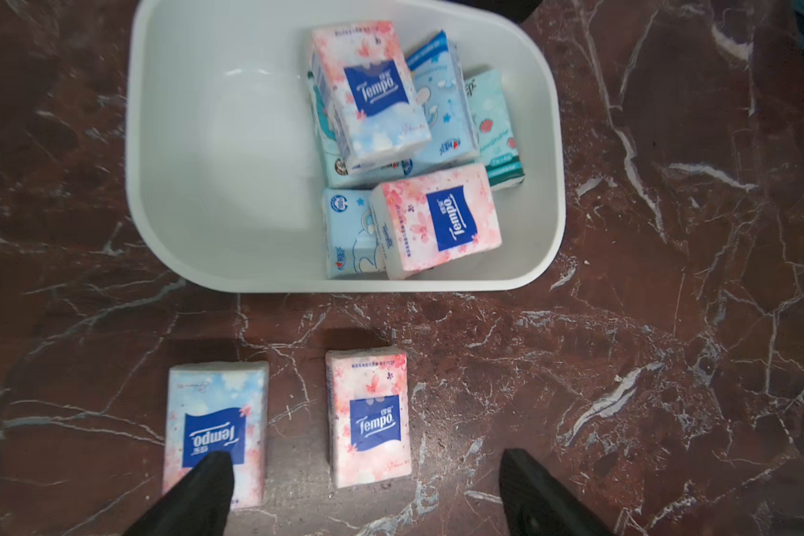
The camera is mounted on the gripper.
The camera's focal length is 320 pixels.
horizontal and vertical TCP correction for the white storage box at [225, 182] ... left 3.7 inches / up 1.9 inches
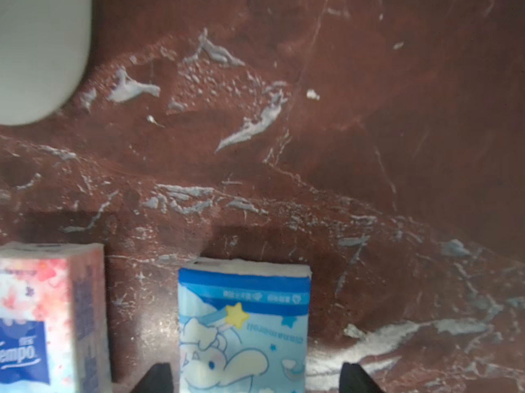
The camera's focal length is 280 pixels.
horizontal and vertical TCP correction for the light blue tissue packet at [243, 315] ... left 0.2 inches / up 0.4 inches
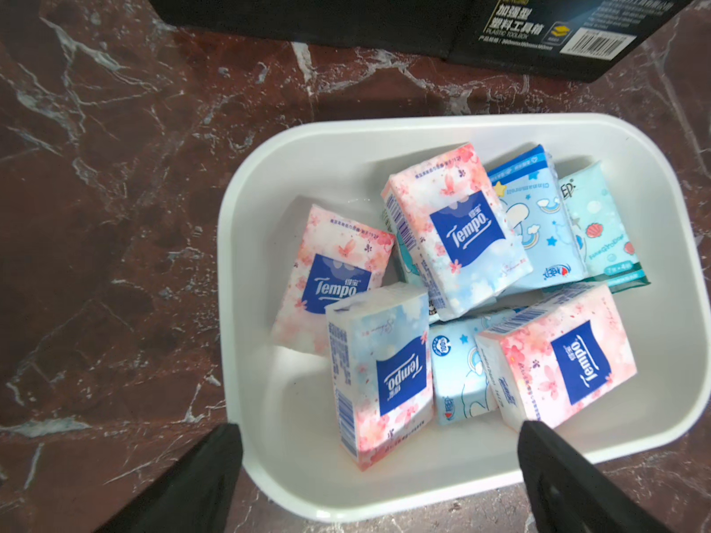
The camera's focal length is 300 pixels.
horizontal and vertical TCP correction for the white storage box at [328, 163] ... left 1.1 inches / up 2.4 inches
